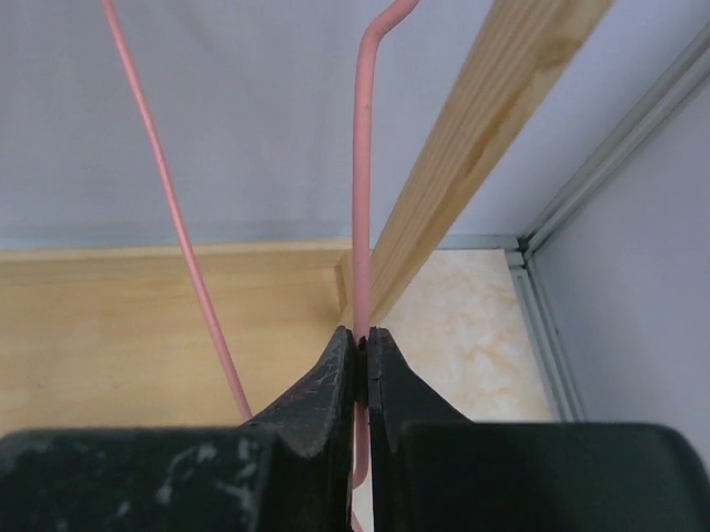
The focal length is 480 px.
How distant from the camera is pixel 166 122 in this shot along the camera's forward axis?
0.488 metres

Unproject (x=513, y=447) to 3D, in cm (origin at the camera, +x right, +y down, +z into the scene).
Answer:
(1.1, 1.3, 3.3)

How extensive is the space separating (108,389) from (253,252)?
211 millimetres

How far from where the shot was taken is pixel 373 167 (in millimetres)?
578

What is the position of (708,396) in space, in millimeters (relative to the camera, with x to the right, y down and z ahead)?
(359, 132, 463)

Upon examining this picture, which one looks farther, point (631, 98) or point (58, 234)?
point (58, 234)

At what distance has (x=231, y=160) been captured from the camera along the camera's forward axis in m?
0.544

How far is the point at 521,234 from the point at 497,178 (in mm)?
160

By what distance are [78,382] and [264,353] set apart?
0.630 feet

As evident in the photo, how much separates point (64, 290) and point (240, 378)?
8.76 inches

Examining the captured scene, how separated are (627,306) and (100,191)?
638 millimetres

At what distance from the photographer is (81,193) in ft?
1.842

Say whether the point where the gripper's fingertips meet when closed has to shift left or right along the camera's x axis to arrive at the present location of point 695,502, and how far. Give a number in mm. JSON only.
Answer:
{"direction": "right", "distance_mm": 19}

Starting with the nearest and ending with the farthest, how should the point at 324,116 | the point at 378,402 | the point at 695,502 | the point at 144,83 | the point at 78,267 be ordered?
the point at 695,502
the point at 378,402
the point at 144,83
the point at 324,116
the point at 78,267

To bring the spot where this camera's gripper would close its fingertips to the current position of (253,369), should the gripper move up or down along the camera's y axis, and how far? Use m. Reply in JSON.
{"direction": "down", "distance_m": 0.096}

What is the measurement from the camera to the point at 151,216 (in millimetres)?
610

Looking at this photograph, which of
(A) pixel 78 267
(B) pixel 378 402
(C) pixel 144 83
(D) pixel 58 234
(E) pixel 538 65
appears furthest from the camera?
(D) pixel 58 234

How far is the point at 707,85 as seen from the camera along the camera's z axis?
0.457m

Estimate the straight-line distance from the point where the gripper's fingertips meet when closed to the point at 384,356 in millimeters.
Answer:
36

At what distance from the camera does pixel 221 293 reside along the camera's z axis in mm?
588

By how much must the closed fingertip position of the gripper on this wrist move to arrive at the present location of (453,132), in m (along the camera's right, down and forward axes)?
(0.047, -0.091, 0.099)

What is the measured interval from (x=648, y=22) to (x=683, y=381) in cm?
36.5

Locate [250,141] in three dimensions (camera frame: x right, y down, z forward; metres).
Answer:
(-0.112, -0.134, 0.522)

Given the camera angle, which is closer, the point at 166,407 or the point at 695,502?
the point at 695,502

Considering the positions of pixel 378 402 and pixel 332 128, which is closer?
pixel 378 402

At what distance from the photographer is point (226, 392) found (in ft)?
1.744

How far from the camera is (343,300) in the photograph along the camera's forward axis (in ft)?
1.977
